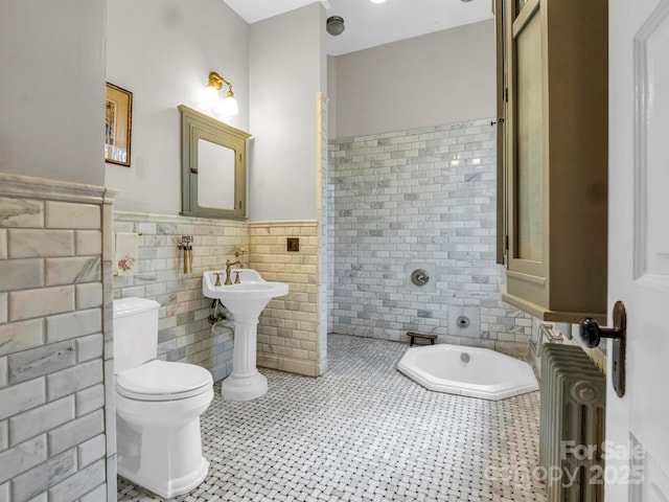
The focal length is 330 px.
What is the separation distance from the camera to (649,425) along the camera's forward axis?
0.48 metres

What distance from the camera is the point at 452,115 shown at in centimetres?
354

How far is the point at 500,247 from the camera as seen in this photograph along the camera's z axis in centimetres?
142

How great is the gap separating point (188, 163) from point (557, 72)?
236 cm

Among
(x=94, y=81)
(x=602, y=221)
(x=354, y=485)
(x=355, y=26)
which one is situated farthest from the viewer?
(x=355, y=26)

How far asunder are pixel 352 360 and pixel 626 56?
3060mm

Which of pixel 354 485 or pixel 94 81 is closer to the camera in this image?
pixel 94 81

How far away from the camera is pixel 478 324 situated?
3.45 meters

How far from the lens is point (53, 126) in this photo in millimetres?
967

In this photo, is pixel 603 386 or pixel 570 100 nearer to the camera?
pixel 570 100

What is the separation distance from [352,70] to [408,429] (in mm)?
3821

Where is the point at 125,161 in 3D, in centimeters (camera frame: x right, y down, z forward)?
(-130, -56, 208)

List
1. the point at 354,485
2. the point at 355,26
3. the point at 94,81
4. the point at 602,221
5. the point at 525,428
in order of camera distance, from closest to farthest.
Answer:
1. the point at 602,221
2. the point at 94,81
3. the point at 354,485
4. the point at 525,428
5. the point at 355,26

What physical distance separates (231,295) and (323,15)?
8.14ft

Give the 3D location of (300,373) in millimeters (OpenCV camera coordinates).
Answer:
(-296, 1069, 2898)

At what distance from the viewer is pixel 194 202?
255cm

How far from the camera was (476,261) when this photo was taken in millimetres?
3457

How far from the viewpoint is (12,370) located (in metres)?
0.88

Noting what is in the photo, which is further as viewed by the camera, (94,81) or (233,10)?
(233,10)

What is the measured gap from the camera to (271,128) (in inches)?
119

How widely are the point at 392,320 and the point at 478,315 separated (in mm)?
921

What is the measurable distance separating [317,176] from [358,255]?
4.76 feet

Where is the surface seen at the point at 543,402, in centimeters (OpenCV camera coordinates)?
(95, 69, 152)
